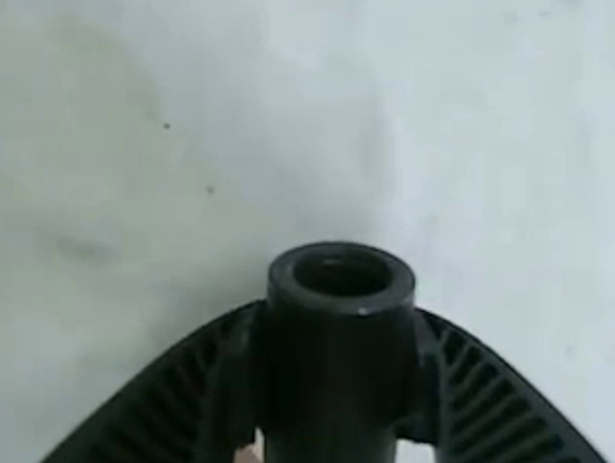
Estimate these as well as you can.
I'd like the distance from the camera to point x=42, y=440.
(a) 0.097 meters
(b) 0.145 meters
(c) 0.218 meters
(d) 0.065 meters
(b) 0.145 meters

What's the camera's distance to point x=551, y=367?
(a) 0.397 meters
(b) 0.198 meters
(c) 0.280 meters
(d) 0.140 meters
(d) 0.140 meters

Work out how far point x=42, y=440 is from point x=320, y=46.
(a) 0.144 meters
(b) 0.077 meters
(b) 0.077 meters

Between point x=0, y=373 and point x=337, y=389, what's closest to the camera?
(a) point x=0, y=373
(b) point x=337, y=389
(b) point x=337, y=389

